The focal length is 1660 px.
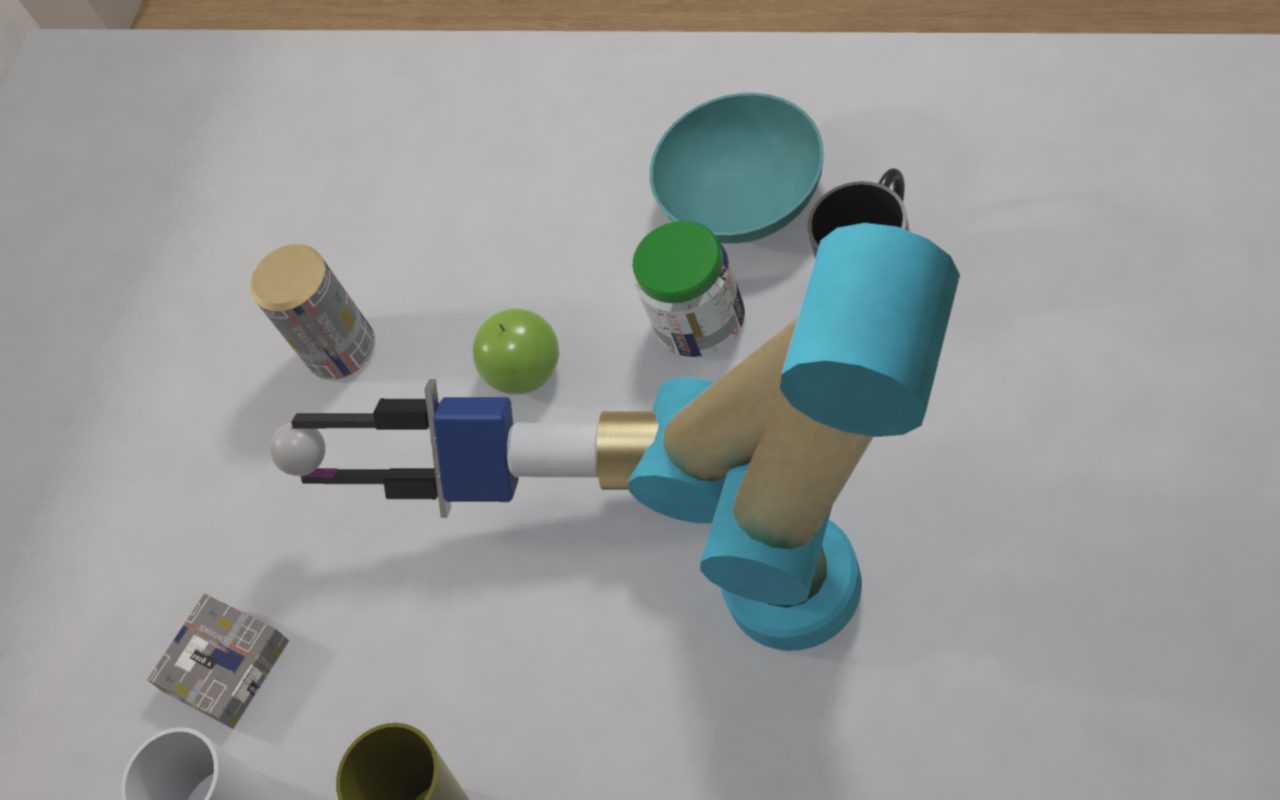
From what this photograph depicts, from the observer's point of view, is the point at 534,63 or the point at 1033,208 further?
the point at 534,63

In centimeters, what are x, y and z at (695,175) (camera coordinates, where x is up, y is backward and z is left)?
(19.7, -145.8, -4.9)

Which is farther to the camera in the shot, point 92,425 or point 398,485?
point 92,425

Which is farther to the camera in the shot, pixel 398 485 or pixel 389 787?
pixel 398 485

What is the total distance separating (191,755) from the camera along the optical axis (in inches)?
49.36

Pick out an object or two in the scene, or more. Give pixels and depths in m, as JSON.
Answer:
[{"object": "ball", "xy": [297, 450], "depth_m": 1.283}, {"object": "bowl", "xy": [738, 166], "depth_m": 1.461}]

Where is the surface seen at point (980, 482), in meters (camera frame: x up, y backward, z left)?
(-0.063, -1.261, -0.259)

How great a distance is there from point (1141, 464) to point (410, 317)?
0.635 meters

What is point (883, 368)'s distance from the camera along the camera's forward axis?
83.4cm

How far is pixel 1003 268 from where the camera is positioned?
53.14 inches

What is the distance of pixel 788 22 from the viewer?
245.3 centimetres

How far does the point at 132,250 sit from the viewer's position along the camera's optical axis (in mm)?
1591

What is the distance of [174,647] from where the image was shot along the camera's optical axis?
52.28 inches

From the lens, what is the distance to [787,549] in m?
1.116

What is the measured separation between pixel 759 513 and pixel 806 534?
4.1 centimetres

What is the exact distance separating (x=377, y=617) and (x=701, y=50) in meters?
0.607

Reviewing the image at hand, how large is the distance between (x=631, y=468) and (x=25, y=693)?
0.551 m

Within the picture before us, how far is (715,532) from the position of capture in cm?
113.9
